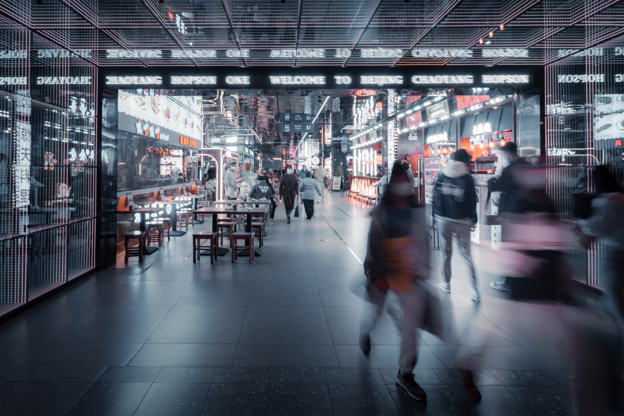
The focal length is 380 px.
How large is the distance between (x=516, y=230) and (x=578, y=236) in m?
0.48

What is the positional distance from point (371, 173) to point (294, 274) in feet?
54.1

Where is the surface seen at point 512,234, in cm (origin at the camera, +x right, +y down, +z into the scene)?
(148, 20, 283)

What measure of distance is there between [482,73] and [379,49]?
5.70 feet

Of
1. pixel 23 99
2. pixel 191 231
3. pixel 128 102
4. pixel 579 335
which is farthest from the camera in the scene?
pixel 191 231

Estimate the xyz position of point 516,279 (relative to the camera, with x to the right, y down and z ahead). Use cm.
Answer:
(155, 54, 290)

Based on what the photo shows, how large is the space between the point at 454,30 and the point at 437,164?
123 inches

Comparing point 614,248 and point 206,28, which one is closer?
point 614,248

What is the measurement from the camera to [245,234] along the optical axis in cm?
697

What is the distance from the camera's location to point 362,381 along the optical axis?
2.91 m

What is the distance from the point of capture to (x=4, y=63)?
13.8 feet

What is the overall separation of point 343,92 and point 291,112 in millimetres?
11311

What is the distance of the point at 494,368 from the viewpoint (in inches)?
122

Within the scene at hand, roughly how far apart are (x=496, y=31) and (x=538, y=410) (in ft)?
16.1

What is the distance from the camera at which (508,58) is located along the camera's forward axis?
19.9 ft

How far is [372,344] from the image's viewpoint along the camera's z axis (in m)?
3.55

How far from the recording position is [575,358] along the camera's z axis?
229 centimetres

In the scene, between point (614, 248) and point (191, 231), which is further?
point (191, 231)

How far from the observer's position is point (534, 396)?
107 inches

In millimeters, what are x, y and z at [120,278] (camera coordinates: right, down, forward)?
(-2921, 1076, 5844)

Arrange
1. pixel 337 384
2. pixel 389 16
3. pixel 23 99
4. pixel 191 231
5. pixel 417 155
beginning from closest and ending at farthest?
pixel 337 384 < pixel 23 99 < pixel 389 16 < pixel 191 231 < pixel 417 155

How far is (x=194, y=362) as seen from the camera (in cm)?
317

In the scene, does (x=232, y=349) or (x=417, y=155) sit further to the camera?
(x=417, y=155)
